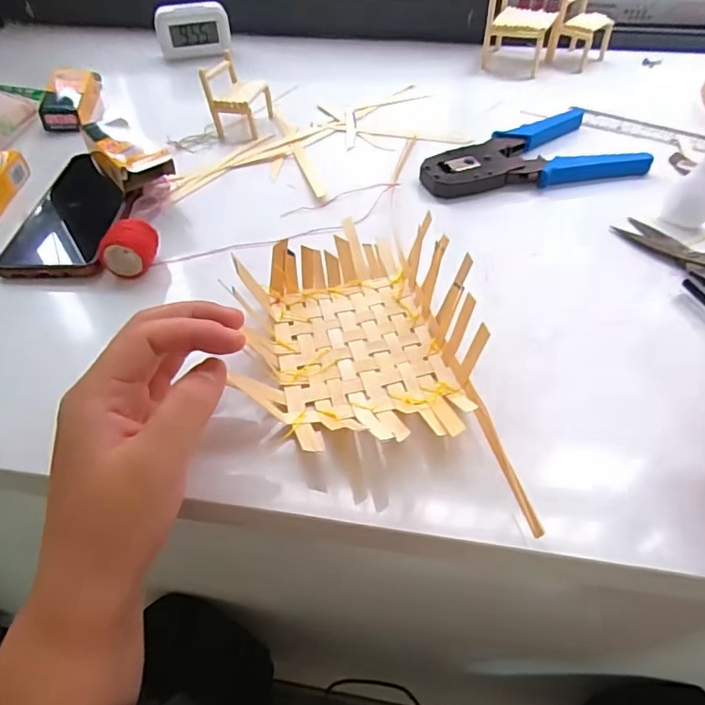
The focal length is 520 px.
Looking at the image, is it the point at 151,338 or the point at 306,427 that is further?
the point at 306,427

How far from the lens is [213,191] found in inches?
17.71

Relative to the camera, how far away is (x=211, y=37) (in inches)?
24.48

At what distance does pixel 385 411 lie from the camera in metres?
0.30

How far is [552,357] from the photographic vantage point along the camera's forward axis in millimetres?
333

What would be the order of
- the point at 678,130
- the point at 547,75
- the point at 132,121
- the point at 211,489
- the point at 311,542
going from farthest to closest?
the point at 311,542 → the point at 132,121 → the point at 547,75 → the point at 678,130 → the point at 211,489

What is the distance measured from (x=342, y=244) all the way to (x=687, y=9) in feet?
1.92

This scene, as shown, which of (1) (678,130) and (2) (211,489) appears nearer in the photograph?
(2) (211,489)

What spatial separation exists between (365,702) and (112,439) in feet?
2.18

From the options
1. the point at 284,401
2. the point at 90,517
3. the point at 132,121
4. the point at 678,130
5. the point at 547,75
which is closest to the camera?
the point at 90,517

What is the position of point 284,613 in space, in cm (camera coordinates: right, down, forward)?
(-9.4, 35.6, 72.1)

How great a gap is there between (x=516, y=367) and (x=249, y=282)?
179mm

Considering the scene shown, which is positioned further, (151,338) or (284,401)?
(284,401)

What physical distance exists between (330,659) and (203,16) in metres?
0.84

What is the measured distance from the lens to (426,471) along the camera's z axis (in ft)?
0.98

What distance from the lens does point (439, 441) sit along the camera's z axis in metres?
0.29

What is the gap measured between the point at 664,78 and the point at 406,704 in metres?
0.83

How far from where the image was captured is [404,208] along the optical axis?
0.42 metres

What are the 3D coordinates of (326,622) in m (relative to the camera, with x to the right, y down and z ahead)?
(-0.037, 0.376, 0.736)

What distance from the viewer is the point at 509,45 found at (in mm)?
648

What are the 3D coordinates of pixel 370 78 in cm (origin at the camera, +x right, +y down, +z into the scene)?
(2.1, -32.1, 60.4)

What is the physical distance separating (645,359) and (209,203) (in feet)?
1.14

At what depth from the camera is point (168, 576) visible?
644 mm
